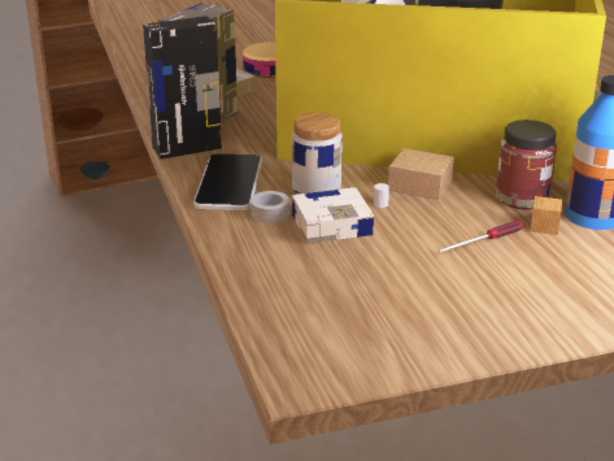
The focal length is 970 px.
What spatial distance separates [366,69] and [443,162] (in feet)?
0.51

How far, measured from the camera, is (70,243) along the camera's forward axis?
8.715 ft

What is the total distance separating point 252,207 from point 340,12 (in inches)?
10.64

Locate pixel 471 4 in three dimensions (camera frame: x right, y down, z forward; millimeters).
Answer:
(216, -296, 1272)

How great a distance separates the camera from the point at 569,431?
6.600 feet

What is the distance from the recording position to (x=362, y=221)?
1129 mm

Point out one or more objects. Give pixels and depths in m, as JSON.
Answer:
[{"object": "jar", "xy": [316, 153], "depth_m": 1.181}, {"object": "screwdriver", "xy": [493, 233], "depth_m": 1.129}, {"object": "bottle", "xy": [602, 159], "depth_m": 1.112}]

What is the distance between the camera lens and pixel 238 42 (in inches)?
68.95

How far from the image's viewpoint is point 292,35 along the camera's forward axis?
4.049 feet

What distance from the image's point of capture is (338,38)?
1.23 meters

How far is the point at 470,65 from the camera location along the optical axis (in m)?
1.21

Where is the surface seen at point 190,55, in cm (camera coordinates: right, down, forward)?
(-15.4, -23.2, 126.7)

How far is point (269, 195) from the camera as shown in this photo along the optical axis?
3.919 feet
